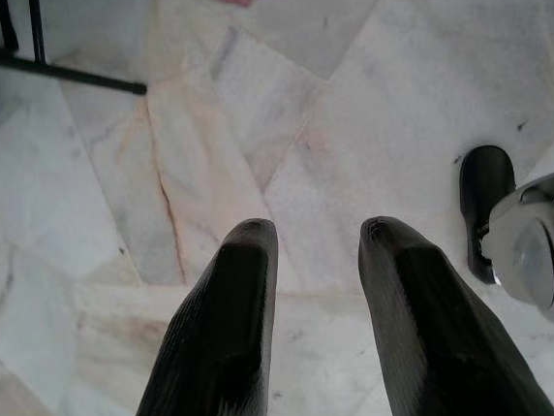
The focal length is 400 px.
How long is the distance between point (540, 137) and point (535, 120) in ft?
0.083

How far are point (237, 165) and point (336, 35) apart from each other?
0.899ft

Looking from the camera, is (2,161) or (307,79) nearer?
(307,79)

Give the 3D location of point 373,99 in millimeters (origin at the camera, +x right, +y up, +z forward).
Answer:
(153, 173, 615)

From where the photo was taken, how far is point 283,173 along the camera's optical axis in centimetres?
67.6

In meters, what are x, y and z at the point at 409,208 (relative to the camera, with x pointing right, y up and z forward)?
(0.210, 0.000, 0.616)

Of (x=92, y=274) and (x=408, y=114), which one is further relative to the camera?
(x=92, y=274)

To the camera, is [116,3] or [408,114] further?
[116,3]

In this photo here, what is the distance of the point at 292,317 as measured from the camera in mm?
694

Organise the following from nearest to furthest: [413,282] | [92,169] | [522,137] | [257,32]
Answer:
[413,282], [522,137], [257,32], [92,169]

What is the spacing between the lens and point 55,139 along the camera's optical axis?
867 millimetres

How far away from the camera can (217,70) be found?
704 millimetres

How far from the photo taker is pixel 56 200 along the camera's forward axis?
88.0 centimetres

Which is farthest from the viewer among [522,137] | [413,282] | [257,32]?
[257,32]

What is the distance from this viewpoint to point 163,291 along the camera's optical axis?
0.802 metres

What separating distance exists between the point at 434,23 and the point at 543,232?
45.0 cm

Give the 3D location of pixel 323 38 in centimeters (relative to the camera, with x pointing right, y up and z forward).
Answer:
(7.5, 27.7, 63.1)

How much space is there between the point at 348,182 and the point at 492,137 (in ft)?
0.741

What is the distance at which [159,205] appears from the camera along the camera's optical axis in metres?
0.781

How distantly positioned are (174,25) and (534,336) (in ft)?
2.649

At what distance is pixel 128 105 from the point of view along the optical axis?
31.09 inches

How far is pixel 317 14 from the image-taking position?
63.1 cm

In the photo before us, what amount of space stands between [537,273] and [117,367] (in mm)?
868
